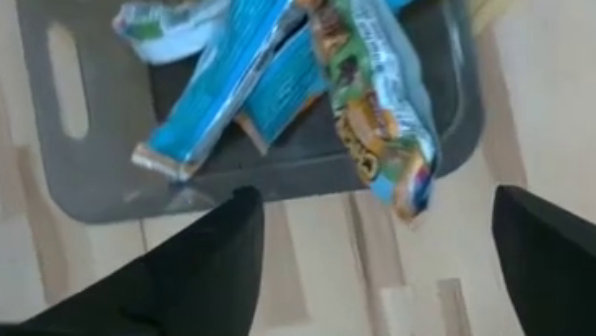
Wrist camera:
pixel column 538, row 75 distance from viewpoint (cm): 25.3
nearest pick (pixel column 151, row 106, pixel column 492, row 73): pixel column 492, row 73
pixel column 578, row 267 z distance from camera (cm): 7.5
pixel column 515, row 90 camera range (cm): 25.7
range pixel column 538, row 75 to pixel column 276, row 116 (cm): 13.3
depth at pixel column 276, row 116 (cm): 26.9
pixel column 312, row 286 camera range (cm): 30.3
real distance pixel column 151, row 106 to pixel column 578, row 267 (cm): 28.1
